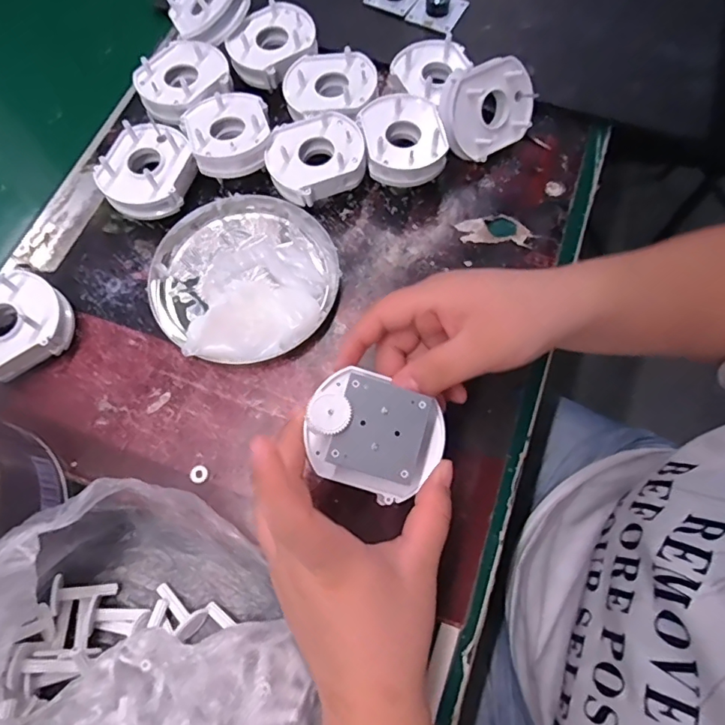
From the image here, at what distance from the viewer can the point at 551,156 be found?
1.271 ft

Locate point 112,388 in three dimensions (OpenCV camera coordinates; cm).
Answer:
(-16.5, 1.7, 32.6)

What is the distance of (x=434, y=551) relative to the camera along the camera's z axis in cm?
22.9

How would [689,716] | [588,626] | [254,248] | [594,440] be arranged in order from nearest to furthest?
1. [689,716]
2. [588,626]
3. [254,248]
4. [594,440]

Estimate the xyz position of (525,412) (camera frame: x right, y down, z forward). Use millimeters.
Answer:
(106, 32, 321)

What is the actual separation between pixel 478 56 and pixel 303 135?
21.0cm

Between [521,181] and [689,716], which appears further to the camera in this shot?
[521,181]

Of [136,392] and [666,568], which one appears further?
[136,392]

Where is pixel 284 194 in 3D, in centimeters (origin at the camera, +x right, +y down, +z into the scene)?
(-5.7, -12.3, 36.0)

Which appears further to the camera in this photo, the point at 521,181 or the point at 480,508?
the point at 521,181

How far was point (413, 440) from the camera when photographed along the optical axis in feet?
0.77

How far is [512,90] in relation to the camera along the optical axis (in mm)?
367

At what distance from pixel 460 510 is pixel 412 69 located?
33.2 centimetres

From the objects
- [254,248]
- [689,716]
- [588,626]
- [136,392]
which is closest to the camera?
[689,716]

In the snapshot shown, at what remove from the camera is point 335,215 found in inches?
14.74

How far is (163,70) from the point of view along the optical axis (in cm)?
38.1

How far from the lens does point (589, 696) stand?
0.26 metres

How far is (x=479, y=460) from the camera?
0.31 meters

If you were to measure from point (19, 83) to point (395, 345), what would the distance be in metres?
0.85

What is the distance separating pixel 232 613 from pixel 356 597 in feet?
0.37

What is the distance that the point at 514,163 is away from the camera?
1.269 feet

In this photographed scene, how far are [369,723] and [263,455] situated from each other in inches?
4.95

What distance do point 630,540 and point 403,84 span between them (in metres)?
0.35
